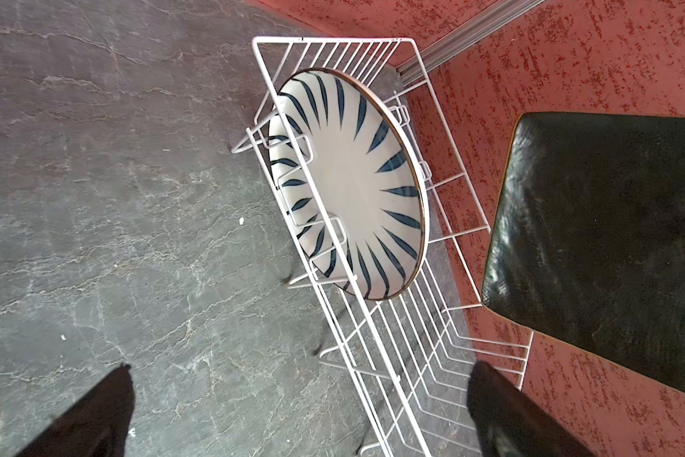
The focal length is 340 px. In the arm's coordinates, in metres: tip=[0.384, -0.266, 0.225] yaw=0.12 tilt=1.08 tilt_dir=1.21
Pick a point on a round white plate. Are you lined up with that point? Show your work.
Round white plate: pixel (366, 172)
Where the gripper would land, going straight down: (97, 371)
Error right in the picture: about 0.134 m
Error up in the picture: about 0.136 m
Picture right, in the arm's axes = (cos(yaw), sin(yaw)) = (cos(0.12), sin(0.12)) = (0.993, 0.120)
Picture up, in the arm's axes = (-sin(yaw), cos(yaw)) = (-0.120, 0.993)
Move = error right * picture right + error up * picture up = 0.134 * (0.993, 0.120) + 0.136 * (-0.120, 0.993) = (0.117, 0.151) m
Target = tip + move = (0.384, -0.266) + (0.117, 0.151) = (0.501, -0.115) m
Distance to move = sqrt(0.117^2 + 0.151^2) = 0.191 m
Lined up (within 0.02 m)? 0.191 >= 0.02, so no
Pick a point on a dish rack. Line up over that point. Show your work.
Dish rack: pixel (406, 347)
Where the gripper would land, going straight down: (97, 371)
Error right in the picture: about 0.384 m
Error up in the picture: about 0.020 m
Picture right, in the arm's axes = (cos(yaw), sin(yaw)) = (cos(0.12), sin(0.12)) = (0.993, 0.120)
Picture up, in the arm's axes = (-sin(yaw), cos(yaw)) = (-0.120, 0.993)
Move = error right * picture right + error up * picture up = 0.384 * (0.993, 0.120) + 0.020 * (-0.120, 0.993) = (0.379, 0.066) m
Target = tip + move = (0.384, -0.266) + (0.379, 0.066) = (0.763, -0.200) m
Distance to move = sqrt(0.379^2 + 0.066^2) = 0.385 m
Lined up before the move (within 0.02 m)? 0.385 >= 0.02, so no
